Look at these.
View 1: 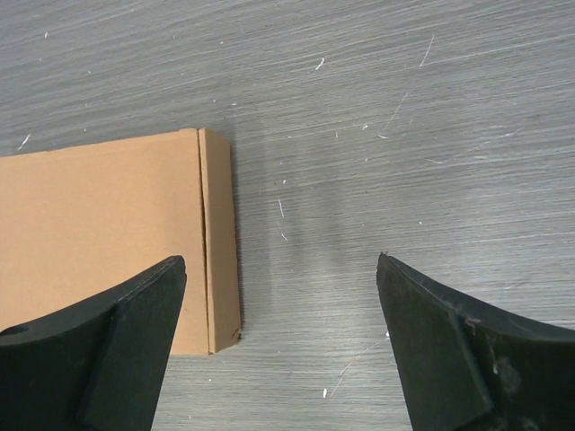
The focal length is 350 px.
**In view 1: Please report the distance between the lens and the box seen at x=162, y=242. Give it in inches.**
11.2 inches

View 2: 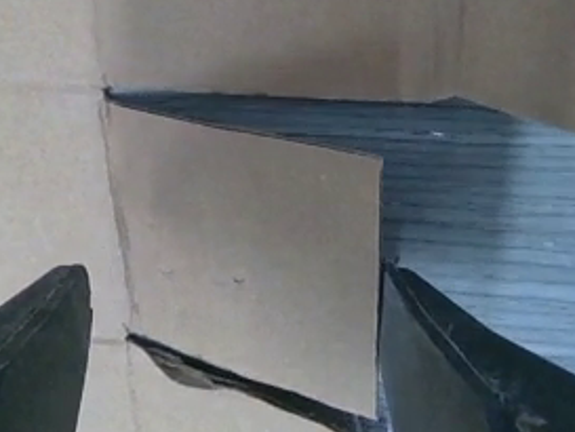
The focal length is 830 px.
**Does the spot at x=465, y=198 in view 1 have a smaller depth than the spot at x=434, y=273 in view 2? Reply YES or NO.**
NO

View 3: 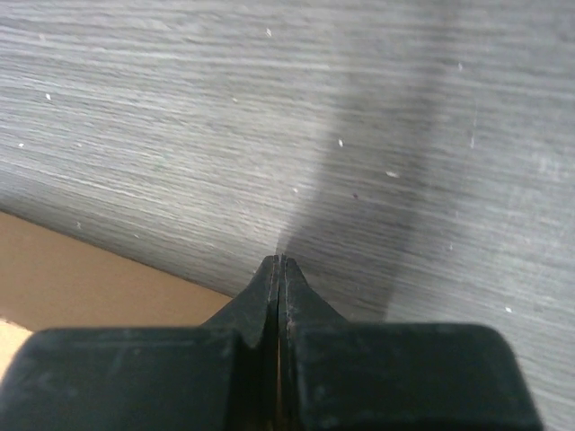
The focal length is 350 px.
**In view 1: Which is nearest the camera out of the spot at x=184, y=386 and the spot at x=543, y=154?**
the spot at x=543, y=154

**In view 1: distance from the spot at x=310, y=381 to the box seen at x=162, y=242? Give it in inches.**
7.1 inches

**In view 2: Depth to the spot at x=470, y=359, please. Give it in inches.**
3.9 inches

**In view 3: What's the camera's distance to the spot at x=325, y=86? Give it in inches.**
4.8 inches

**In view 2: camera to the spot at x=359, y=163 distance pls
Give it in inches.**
5.8 inches

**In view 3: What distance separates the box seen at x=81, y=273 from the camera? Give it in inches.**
6.8 inches

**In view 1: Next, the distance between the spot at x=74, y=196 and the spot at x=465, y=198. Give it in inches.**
13.2 inches

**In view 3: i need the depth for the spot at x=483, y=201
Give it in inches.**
4.6 inches

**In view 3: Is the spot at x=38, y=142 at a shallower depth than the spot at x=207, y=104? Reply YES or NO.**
NO

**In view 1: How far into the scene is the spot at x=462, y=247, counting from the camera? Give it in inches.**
11.4 inches

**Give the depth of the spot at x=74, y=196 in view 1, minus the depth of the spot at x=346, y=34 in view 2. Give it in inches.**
6.6 inches

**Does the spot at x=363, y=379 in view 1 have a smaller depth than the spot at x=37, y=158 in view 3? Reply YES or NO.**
NO

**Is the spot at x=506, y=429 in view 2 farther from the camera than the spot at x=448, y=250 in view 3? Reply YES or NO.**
NO

